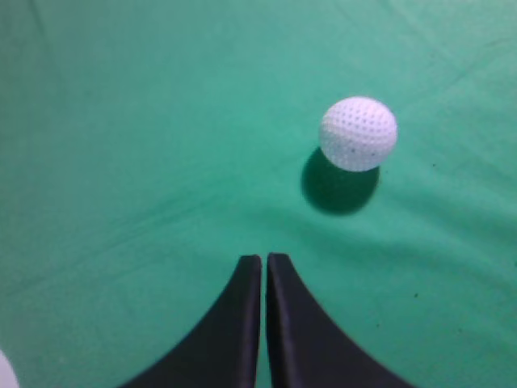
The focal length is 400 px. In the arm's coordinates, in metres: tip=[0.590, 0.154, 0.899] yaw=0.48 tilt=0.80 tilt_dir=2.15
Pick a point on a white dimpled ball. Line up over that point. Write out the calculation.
White dimpled ball: at (358, 129)
Spot straight below the gripper: (282, 317)
Offset right in the picture ≈ 0.042 m
Offset up in the picture ≈ 0.087 m
Picture right, in the arm's axes = (cos(yaw), sin(yaw)) = (cos(0.48), sin(0.48)) = (0.887, 0.462)
Picture up, in the arm's axes = (-sin(yaw), cos(yaw)) = (-0.462, 0.887)
Move = offset right × picture right + offset up × picture up = 0.042 × (0.887, 0.462) + 0.087 × (-0.462, 0.887) = (-0.003, 0.097) m
Goal = tip + move = (0.590, 0.154) + (-0.003, 0.097) = (0.587, 0.251) m
Length of the move = √((-0.003)² + 0.097²) = 0.097 m
Lined up to begin with (within 0.02 m)? 0.097 ≥ 0.02, so no
